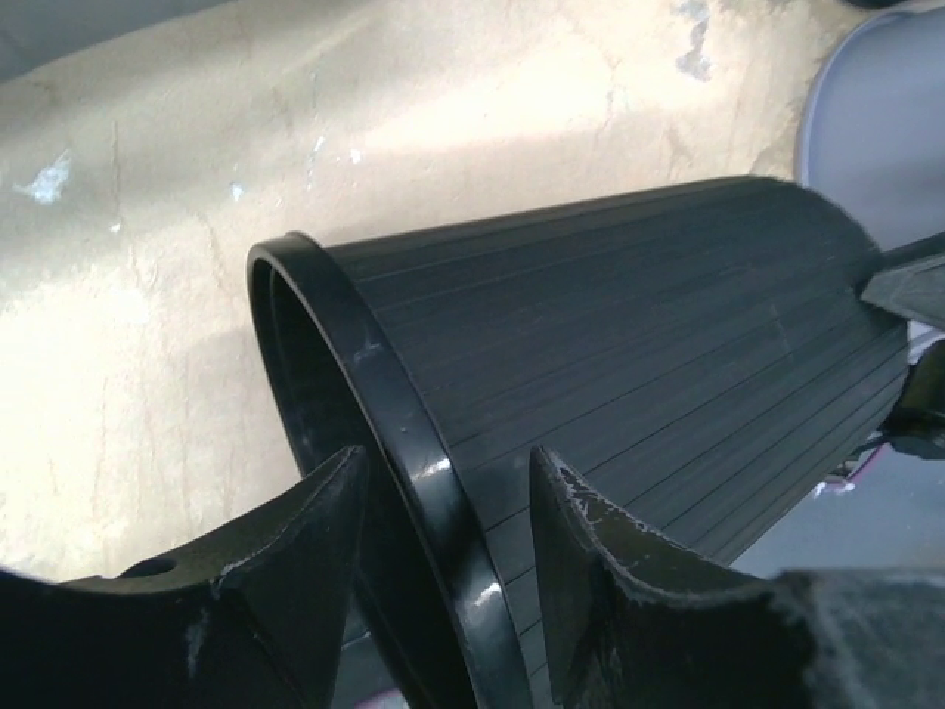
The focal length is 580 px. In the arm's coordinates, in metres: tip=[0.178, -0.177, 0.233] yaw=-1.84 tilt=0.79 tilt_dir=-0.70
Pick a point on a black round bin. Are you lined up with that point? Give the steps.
Black round bin: pixel (677, 336)
Spot straight below the gripper: (448, 456)
Gap right in the picture ≈ 0.087 m
Gap up in the picture ≈ 0.027 m
Picture right, in the arm's axes = (cos(yaw), sin(yaw)) = (cos(-1.84), sin(-1.84)) = (-0.266, -0.964)
Picture up, in the arm's axes = (-sin(yaw), cos(yaw)) = (0.964, -0.266)
Move = gap right × picture right + gap up × picture up = 0.087 × (-0.266, -0.964) + 0.027 × (0.964, -0.266) = (0.003, -0.091) m
New position = tip + move = (0.178, -0.177) + (0.003, -0.091) = (0.181, -0.268) m
Length of the move = √(0.003² + (-0.091)²) = 0.091 m
Lined up (within 0.02 m)? 0.091 ≥ 0.02, so no
